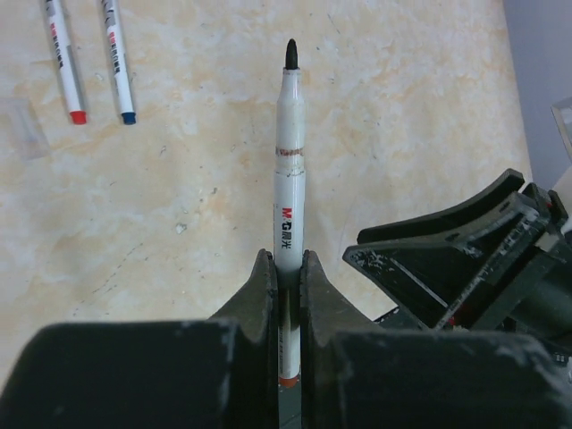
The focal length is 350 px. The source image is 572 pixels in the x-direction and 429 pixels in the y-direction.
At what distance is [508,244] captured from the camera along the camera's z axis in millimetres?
185

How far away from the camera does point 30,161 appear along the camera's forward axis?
9.34 inches

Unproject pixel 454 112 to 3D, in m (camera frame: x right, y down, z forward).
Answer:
(0.229, -0.144, 0.484)

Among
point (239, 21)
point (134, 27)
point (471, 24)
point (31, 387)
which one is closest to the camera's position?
point (31, 387)

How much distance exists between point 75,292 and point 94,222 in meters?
0.05

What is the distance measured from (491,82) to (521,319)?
0.46m

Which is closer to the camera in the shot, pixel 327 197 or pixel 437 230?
pixel 437 230

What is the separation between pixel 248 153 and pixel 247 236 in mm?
76

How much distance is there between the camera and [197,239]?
29.6 centimetres

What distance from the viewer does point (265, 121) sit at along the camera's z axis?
1.088 ft

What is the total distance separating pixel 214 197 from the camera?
0.30 m

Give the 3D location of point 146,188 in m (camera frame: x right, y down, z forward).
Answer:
(-0.114, -0.021, 0.275)

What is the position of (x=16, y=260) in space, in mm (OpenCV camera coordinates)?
(-184, 31, 232)

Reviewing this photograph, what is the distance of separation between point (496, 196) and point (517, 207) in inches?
2.20

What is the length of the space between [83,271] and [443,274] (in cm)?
24.9

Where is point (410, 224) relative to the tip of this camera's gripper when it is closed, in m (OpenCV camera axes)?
(0.088, -0.012, 0.110)

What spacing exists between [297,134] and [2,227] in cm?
23.4

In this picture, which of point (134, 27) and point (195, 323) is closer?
point (195, 323)

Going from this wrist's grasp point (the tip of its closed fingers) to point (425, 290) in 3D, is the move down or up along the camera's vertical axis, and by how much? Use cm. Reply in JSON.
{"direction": "down", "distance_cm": 3.0}

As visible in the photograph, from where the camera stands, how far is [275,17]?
0.34 m

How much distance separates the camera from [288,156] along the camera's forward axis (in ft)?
0.34

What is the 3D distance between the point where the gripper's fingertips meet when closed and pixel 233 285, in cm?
17.5

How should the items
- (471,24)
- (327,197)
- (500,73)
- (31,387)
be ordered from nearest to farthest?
(31,387), (327,197), (471,24), (500,73)

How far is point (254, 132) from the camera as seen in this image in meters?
0.33

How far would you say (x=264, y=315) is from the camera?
0.265 ft

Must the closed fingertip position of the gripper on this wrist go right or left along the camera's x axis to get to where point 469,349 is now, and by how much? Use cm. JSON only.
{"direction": "right", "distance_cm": 1.6}

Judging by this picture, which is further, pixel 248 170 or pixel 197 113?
pixel 248 170
